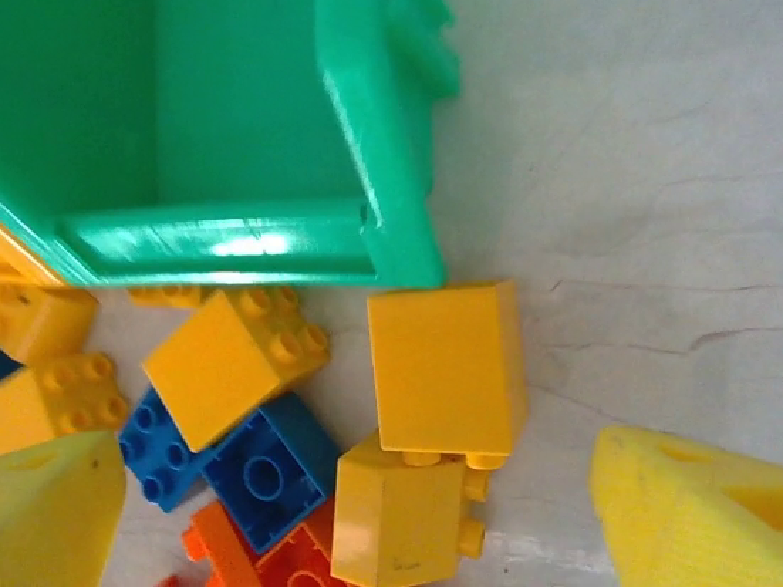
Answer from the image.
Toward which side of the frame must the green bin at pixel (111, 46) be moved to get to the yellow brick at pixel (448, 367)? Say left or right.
Right.
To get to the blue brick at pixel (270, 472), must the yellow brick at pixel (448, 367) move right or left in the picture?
Left.
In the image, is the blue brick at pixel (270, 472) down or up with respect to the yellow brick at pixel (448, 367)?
Down.
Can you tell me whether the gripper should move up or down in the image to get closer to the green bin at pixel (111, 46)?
Up.
